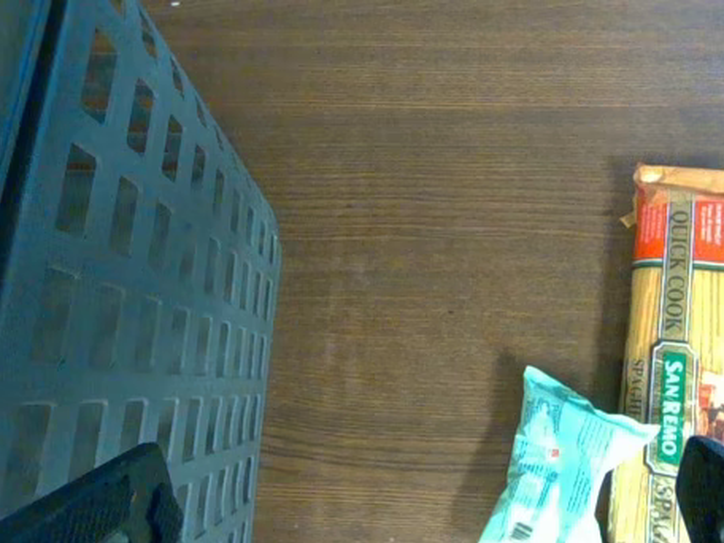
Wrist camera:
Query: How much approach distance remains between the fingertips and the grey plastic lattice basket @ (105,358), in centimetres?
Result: Around 6.2 centimetres forward.
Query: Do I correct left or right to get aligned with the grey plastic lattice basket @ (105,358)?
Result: Hmm, left.
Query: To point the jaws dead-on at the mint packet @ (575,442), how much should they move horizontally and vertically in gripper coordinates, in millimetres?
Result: Go 88 millimetres to the right and 146 millimetres down.
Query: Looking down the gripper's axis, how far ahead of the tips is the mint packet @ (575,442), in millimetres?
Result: 164 millimetres more.
